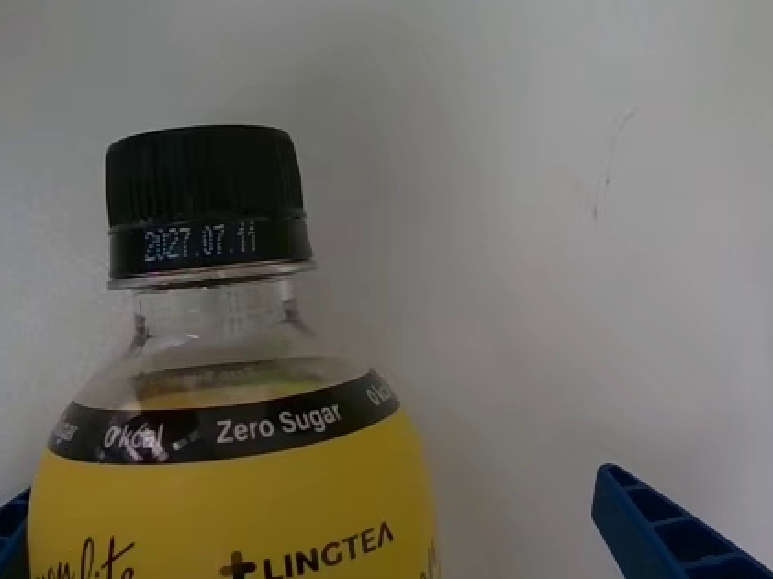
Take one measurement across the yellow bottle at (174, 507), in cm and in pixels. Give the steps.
Actual span: about 5.7 cm
Edge pixels: (30, 517), (429, 490)
Span in the image = sqrt((429 - 30)^2 + (517 - 490)^2) = 400 px
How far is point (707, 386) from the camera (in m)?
0.17
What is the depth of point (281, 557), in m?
0.09
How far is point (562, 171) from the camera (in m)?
0.16
